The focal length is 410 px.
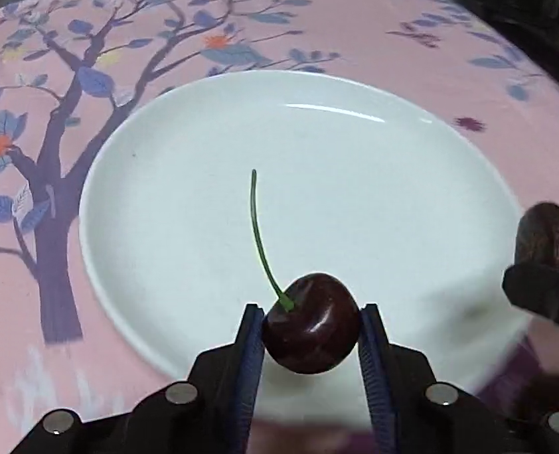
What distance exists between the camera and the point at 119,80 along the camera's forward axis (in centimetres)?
32.1

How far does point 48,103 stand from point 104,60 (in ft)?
0.25

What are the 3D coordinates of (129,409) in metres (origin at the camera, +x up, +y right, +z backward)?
(-0.081, -0.068, -0.162)

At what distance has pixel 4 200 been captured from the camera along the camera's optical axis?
228mm

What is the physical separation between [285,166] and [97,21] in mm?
315

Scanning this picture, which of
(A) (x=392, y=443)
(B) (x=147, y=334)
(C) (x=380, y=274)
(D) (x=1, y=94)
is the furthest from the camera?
(D) (x=1, y=94)

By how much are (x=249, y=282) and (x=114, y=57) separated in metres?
0.27

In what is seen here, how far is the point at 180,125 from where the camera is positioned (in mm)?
263

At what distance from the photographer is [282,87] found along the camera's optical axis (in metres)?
0.30

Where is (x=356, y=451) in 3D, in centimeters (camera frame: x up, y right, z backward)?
(-10.0, 3.3, -16.0)

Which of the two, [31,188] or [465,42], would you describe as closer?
[31,188]

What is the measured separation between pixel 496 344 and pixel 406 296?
0.194 feet

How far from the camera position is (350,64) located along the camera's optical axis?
1.260ft

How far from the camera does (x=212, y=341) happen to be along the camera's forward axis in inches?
7.12

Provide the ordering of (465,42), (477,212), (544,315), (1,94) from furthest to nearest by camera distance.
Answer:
(465,42)
(1,94)
(477,212)
(544,315)

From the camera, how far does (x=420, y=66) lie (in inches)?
15.91

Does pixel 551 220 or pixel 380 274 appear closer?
pixel 551 220

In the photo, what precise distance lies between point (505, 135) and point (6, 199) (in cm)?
41.1

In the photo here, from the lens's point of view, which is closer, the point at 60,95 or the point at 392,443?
the point at 392,443

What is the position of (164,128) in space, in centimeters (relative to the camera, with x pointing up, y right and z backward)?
(6.4, -7.6, -25.6)

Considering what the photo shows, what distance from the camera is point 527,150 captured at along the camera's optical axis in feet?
1.05

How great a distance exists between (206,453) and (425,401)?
4.5 cm

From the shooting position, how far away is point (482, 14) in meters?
1.06
